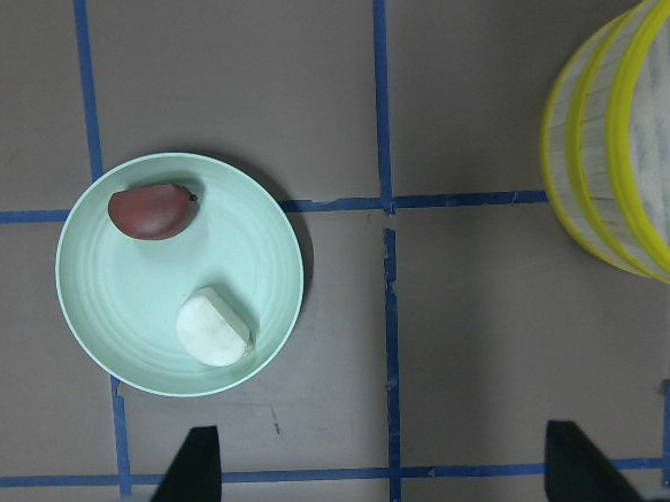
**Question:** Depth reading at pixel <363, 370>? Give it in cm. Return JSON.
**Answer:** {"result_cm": 46.5}

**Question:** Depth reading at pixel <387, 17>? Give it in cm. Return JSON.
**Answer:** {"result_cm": 42.9}

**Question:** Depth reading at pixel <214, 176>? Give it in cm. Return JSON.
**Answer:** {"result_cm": 43.2}

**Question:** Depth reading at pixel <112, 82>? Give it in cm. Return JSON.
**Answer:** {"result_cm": 43.9}

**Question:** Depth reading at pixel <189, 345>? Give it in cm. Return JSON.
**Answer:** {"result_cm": 42.2}

